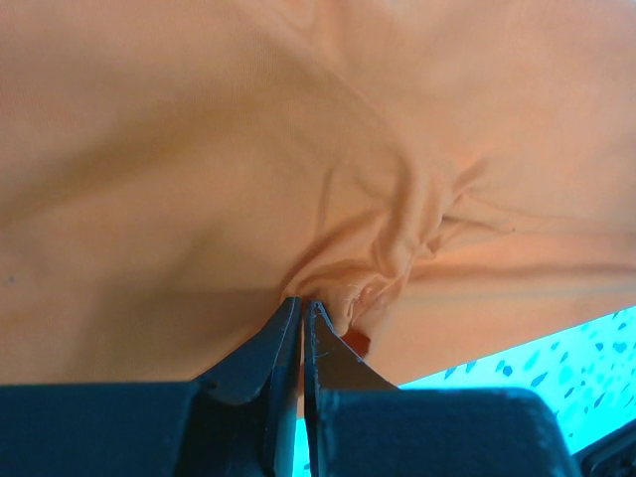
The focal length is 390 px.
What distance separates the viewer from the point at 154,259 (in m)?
0.129

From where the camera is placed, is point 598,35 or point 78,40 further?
point 598,35

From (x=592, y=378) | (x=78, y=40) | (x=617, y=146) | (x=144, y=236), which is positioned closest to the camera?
(x=78, y=40)

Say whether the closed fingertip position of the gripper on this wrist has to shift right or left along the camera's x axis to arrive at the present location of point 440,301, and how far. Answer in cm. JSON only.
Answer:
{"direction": "right", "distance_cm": 6.8}

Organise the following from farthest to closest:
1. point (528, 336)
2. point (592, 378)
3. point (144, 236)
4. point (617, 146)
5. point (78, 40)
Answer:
point (592, 378), point (528, 336), point (617, 146), point (144, 236), point (78, 40)

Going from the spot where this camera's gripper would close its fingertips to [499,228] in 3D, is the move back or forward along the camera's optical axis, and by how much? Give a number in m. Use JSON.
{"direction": "forward", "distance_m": 0.044}

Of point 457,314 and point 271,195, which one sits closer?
point 271,195

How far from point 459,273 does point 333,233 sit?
3.18 inches

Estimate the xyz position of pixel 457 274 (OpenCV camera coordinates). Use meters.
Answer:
(0.068, 0.017, 0.197)

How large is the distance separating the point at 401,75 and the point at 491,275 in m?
0.122

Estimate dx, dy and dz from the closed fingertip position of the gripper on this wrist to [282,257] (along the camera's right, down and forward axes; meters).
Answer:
(-0.008, -0.018, 0.001)

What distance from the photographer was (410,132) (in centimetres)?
15.3

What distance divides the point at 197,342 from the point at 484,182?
142 millimetres

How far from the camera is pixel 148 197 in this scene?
0.407 ft

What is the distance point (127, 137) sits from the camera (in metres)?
0.115

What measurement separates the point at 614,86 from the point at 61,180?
26.4 centimetres

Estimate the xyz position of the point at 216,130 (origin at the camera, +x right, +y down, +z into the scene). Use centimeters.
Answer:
(-3.5, -3.6, 12.6)

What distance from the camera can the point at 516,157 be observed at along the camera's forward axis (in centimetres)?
18.9

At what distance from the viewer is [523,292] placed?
229 millimetres

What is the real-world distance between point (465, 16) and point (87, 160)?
0.145m

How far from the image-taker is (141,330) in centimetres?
13.8

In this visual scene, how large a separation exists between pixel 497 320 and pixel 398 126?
145 mm

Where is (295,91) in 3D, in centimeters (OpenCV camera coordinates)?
(-1.0, -5.0, 13.0)

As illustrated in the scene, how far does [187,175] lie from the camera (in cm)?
12.7

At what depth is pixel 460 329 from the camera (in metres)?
0.218

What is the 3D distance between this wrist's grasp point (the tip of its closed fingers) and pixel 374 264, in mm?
36

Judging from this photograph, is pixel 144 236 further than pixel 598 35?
No
